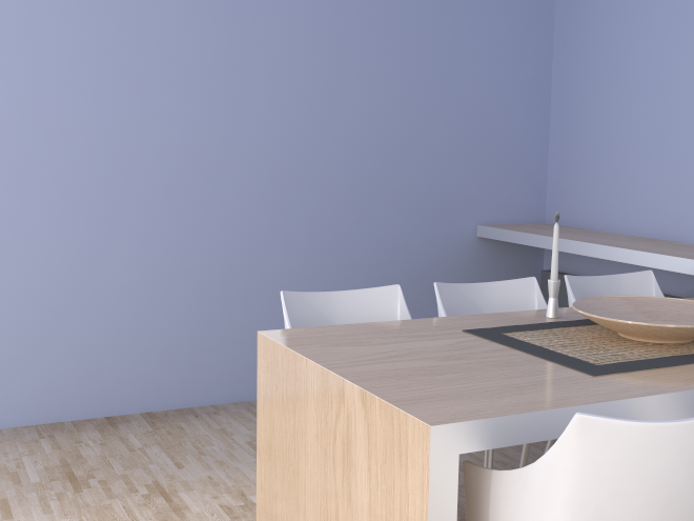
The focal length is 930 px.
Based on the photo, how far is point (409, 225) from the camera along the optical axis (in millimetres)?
4877

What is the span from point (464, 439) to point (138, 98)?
2812 millimetres

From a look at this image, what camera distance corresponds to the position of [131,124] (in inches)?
166

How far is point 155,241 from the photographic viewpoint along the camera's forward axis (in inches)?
170

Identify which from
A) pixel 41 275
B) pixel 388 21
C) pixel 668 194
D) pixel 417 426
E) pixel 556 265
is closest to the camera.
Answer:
pixel 417 426

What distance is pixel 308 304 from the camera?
310 cm

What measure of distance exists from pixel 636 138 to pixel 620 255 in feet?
2.69

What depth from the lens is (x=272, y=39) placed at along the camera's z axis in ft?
14.5

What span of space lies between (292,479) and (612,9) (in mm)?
3216

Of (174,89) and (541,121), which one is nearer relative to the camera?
(174,89)

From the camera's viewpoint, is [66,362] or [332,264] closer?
[66,362]

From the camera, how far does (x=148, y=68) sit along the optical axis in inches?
166

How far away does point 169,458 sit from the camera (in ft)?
12.4

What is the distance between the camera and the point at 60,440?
3.98 meters

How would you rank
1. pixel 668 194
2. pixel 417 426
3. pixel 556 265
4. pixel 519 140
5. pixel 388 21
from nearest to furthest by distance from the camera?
pixel 417 426 < pixel 556 265 < pixel 668 194 < pixel 388 21 < pixel 519 140

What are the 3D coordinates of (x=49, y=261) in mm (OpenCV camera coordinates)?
(-1296, 4, 4125)

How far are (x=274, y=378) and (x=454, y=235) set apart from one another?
2545mm

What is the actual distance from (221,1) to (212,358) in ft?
5.48

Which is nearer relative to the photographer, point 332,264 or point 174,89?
point 174,89

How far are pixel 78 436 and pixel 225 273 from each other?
1.00 m

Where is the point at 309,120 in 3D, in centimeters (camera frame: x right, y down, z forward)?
(-18, -68, 457)

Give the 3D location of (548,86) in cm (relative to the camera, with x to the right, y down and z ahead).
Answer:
(112, -97, 515)

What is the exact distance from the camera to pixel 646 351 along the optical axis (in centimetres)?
255
